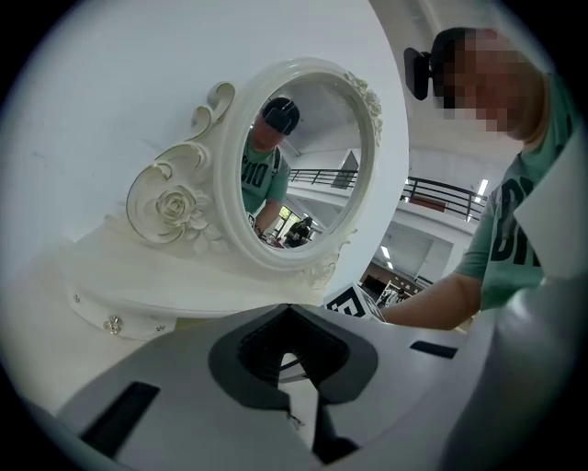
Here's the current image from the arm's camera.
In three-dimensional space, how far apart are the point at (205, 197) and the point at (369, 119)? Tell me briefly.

Around 58.2 centimeters, point to point.

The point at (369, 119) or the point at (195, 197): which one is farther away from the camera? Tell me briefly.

The point at (369, 119) sits farther back.

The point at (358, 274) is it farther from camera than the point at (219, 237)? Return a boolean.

true

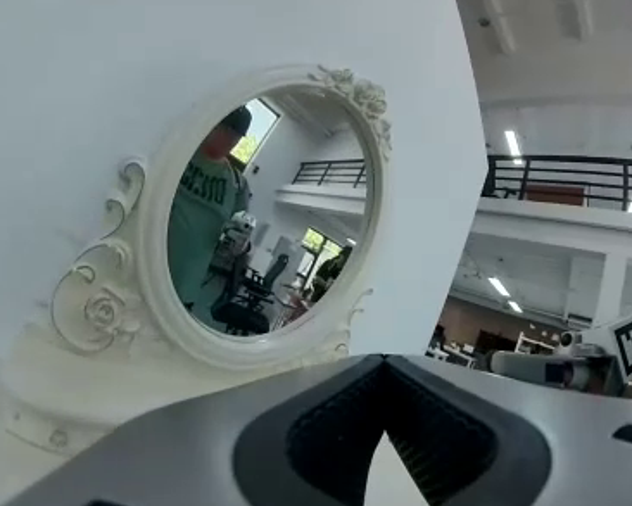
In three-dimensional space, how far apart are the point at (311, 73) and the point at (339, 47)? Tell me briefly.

Around 11.6 centimeters, point to point.

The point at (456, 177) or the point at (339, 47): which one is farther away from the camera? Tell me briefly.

The point at (456, 177) sits farther back.

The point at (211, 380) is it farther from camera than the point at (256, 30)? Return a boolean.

true

